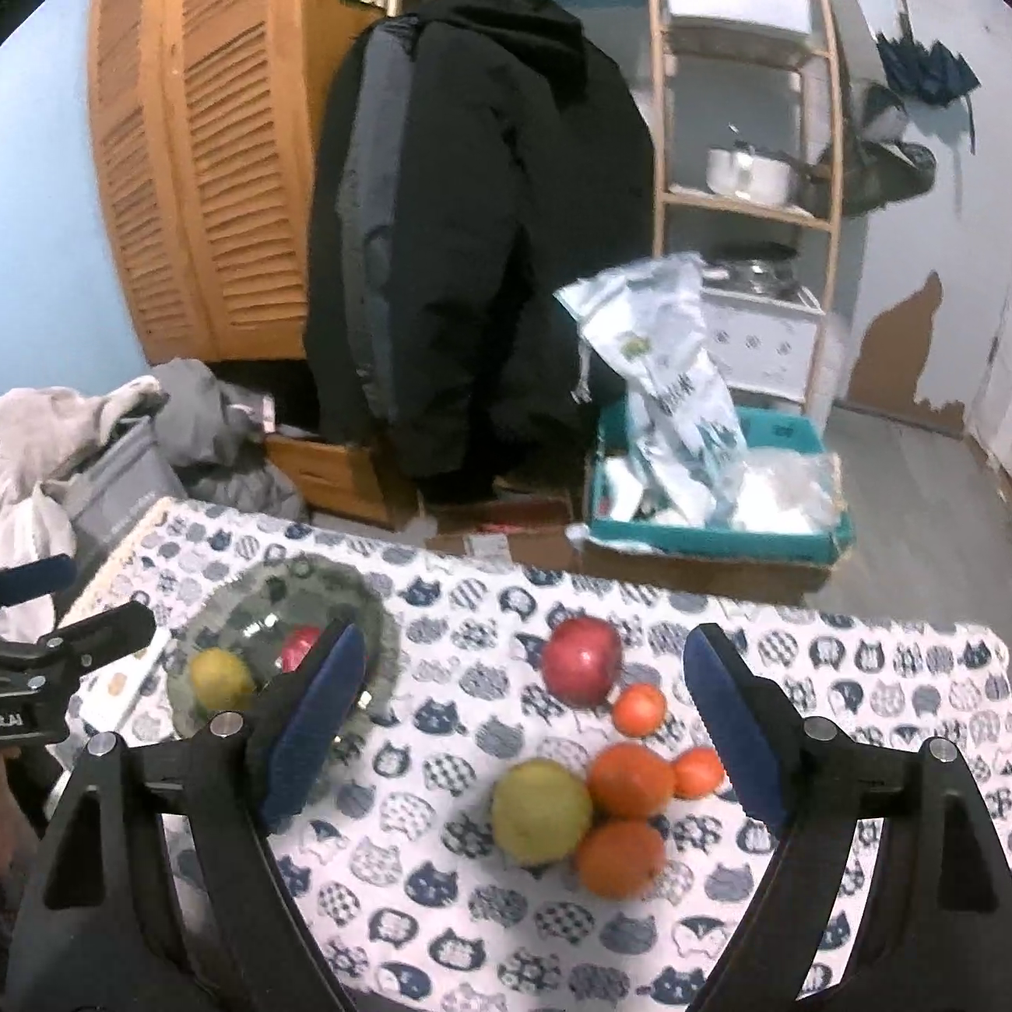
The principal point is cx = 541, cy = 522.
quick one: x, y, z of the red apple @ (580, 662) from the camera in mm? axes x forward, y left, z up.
[346, -43, -119]
